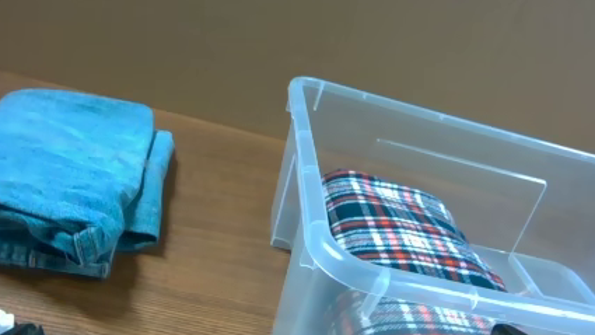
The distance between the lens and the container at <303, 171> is 269 mm.
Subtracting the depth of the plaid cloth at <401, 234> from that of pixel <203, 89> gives 233 mm.
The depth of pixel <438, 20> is 564 mm.
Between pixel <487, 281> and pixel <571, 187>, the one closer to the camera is pixel <487, 281>.
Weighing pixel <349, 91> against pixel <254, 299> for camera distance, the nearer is pixel <254, 299>.
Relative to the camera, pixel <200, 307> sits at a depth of 327 mm.
